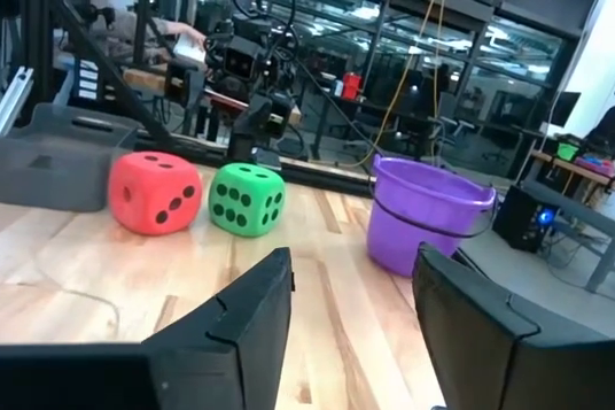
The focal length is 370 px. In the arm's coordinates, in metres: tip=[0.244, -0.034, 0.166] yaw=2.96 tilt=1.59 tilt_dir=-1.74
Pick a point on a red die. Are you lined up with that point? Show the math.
Red die: at (155, 184)
Going straight down, the gripper lands: below the picture
Error right in the picture ≈ -0.179 m
Error up in the picture ≈ 0.305 m
Picture right, in the arm's axes = (cos(yaw), sin(yaw)) = (cos(2.96), sin(2.96)) = (-0.984, 0.181)
Picture up, in the arm's axes = (-sin(yaw), cos(yaw)) = (-0.181, -0.984)
Move = error right · picture right + error up · picture up = -0.179 · (-0.984, 0.181) + 0.305 · (-0.181, -0.984) = (0.121, -0.333) m
Goal = tip + move = (0.244, -0.034) + (0.121, -0.333) = (0.365, -0.367) m
Distance to move = √(0.121² + (-0.333)²) = 0.354 m
Lined up (within 0.02 m)? 0.354 ≥ 0.02, so no
